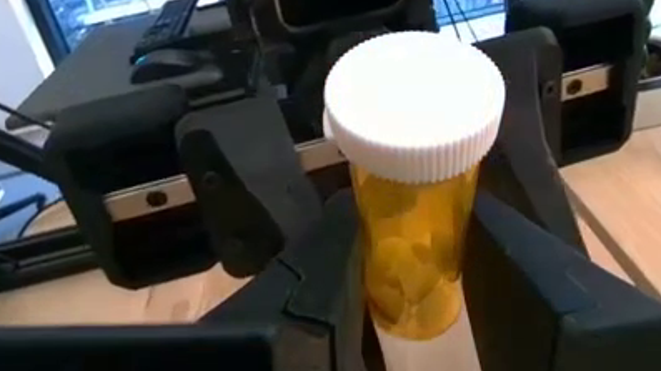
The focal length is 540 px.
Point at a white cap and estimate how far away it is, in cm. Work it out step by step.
Pixel: (415, 87)
Edges: (326, 102), (502, 111)
Apparent size = sqrt((502 - 326)**2 + (111 - 102)**2) = 176 px
True size ~ 2.5 cm
Distance = focal length * true size / apparent size = 540 * 2.5 / 176 = 7.7 cm
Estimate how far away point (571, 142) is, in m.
0.189
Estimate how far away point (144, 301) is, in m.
0.510
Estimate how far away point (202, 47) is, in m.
0.964
